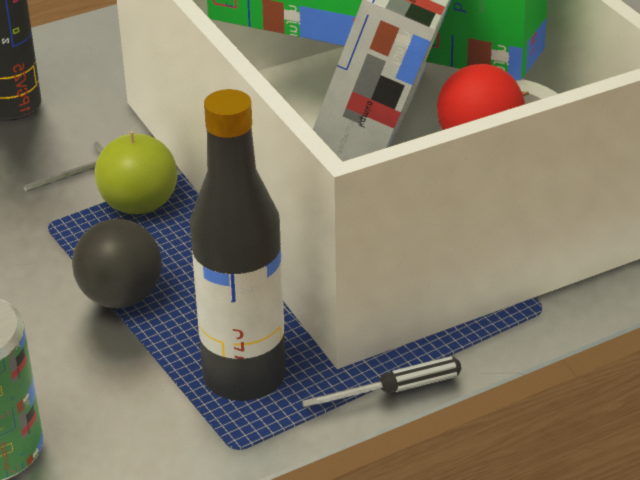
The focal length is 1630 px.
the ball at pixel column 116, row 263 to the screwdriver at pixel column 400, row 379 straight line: 8.8 in
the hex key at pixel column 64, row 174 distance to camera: 53.8 in
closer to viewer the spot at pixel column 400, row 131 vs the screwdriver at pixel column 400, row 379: the screwdriver at pixel column 400, row 379
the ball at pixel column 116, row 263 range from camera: 46.7 in
